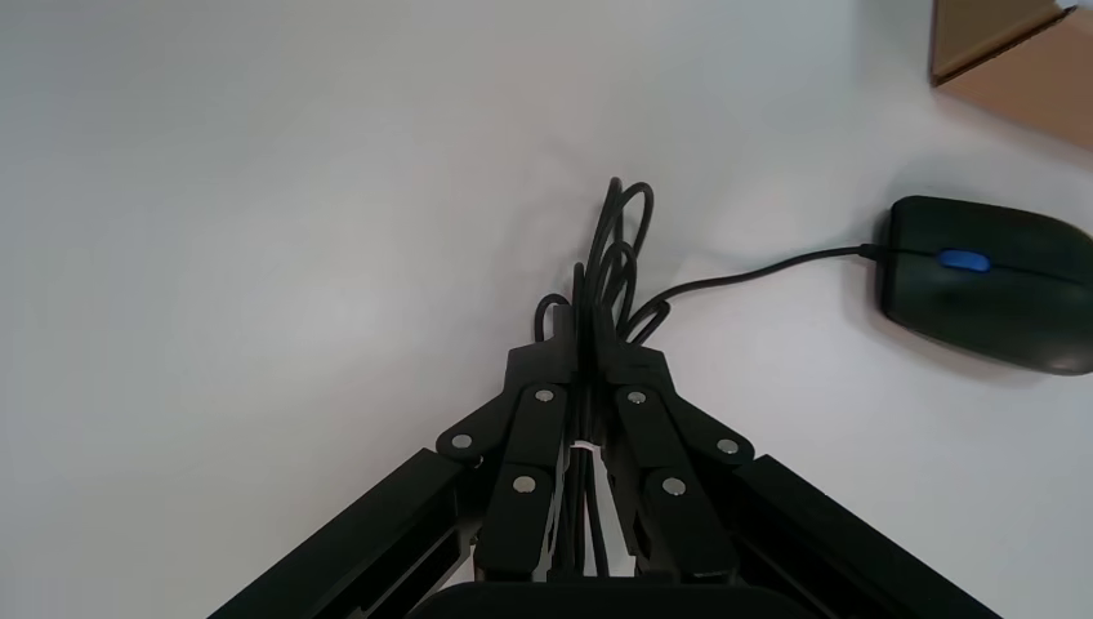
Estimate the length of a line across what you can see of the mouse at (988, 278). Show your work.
Actual size ≈ 5.1 cm
Opposite edges: (974, 353), (1003, 207)
Size in pixels = √((1003 - 974)² + (353 - 207)²) = 149 px
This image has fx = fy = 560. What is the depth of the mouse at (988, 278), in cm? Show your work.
Depth = focal length × actual size / size in pixels = 560 × 5.1 / 149 = 19.2 cm
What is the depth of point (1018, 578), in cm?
20.8
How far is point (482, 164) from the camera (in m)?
0.18
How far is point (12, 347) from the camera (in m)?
0.16
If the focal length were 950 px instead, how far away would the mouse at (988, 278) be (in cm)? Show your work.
Depth = focal length × actual size / size in pixels = 950 × 5.1 / 149 = 32.5 cm
